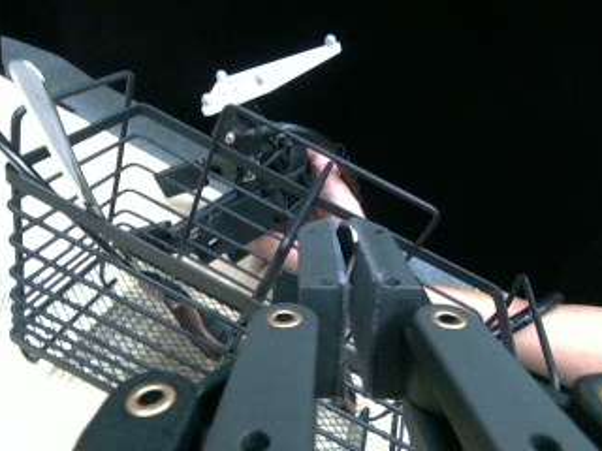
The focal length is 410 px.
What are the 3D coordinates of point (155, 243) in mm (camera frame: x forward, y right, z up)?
(261, -93, -11)

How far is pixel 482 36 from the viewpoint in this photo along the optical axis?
94.9cm

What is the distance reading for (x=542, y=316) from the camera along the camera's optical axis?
29.7 centimetres

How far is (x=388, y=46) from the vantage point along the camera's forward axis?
1.030 metres

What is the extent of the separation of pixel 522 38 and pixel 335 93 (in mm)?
467

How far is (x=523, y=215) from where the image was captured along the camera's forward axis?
1.154m

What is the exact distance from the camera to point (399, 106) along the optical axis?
110.4 cm

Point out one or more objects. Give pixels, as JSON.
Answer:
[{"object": "metal utensil handle", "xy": [51, 121]}]

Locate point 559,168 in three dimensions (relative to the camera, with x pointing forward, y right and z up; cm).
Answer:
(105.2, 67.5, 15.0)

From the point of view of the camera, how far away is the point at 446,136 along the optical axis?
1.105 metres

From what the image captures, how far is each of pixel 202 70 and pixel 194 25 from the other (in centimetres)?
12.8

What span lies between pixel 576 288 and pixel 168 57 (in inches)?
56.52

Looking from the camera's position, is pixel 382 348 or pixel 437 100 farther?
pixel 437 100

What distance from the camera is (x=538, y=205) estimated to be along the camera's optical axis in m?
1.123

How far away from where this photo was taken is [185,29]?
119.1 cm

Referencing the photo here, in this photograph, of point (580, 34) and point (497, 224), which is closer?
point (580, 34)

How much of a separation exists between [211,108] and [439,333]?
0.202 meters

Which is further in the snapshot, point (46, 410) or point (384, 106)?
point (384, 106)
